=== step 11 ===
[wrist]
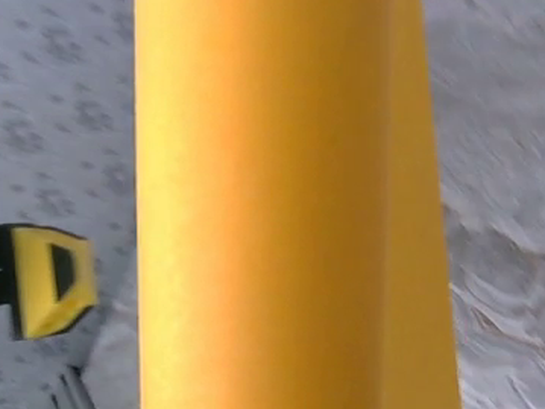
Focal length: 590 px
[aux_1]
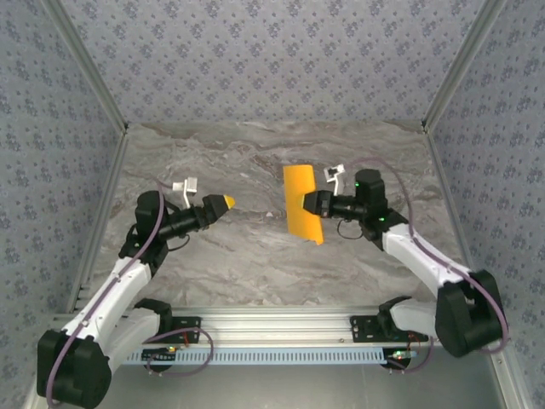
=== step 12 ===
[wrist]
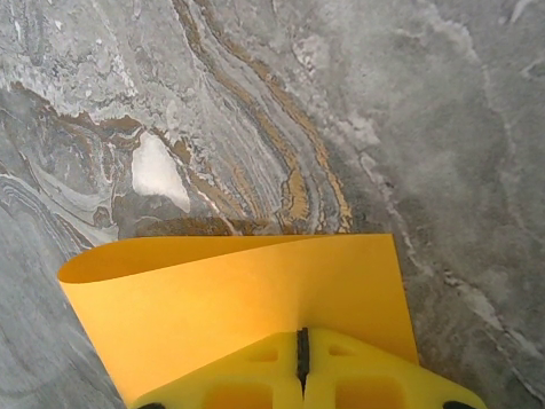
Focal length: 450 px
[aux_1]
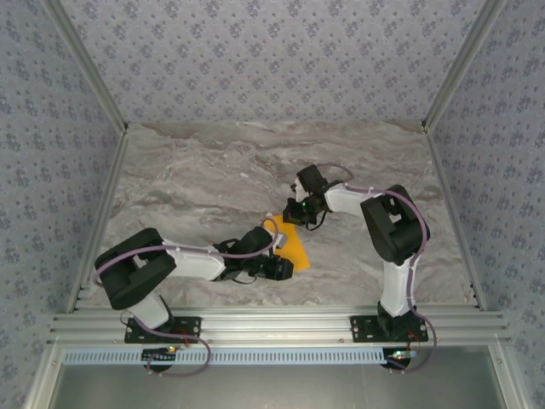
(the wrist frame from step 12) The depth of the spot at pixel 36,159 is 0.15 m.
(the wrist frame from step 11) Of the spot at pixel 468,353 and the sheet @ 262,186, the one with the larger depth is the spot at pixel 468,353.
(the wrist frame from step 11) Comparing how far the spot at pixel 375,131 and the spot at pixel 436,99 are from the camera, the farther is the spot at pixel 436,99.
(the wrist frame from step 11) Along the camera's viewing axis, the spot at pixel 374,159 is 0.05 m out.
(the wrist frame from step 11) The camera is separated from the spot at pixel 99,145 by 0.74 m.
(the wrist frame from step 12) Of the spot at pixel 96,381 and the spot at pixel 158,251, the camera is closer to the spot at pixel 158,251.
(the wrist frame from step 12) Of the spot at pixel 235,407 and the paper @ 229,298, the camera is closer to the spot at pixel 235,407.
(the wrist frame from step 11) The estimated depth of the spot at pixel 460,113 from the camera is 0.37 m.
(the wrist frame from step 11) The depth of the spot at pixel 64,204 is 0.73 m.
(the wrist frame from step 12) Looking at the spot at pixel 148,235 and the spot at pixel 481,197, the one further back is the spot at pixel 148,235.
